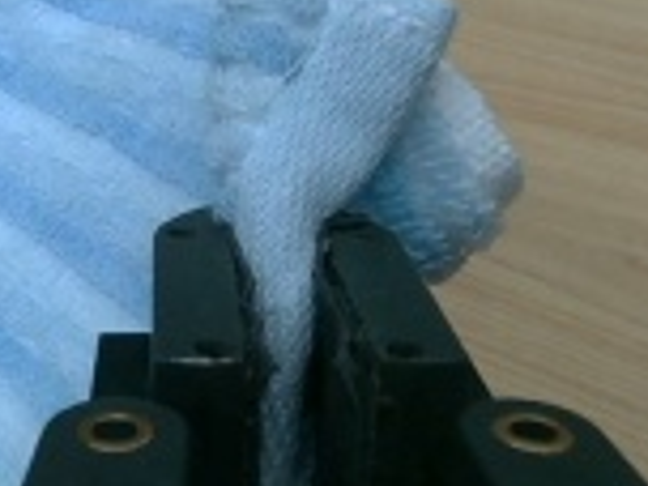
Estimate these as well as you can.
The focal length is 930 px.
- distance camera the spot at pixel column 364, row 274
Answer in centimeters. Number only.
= 9.2
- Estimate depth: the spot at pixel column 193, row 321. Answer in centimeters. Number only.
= 8.3
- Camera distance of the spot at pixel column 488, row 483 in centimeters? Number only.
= 6.7
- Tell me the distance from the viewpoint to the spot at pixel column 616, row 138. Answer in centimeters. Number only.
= 25.2
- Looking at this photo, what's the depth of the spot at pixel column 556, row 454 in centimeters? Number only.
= 7.1
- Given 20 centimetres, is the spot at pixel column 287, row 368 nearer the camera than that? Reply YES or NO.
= YES.
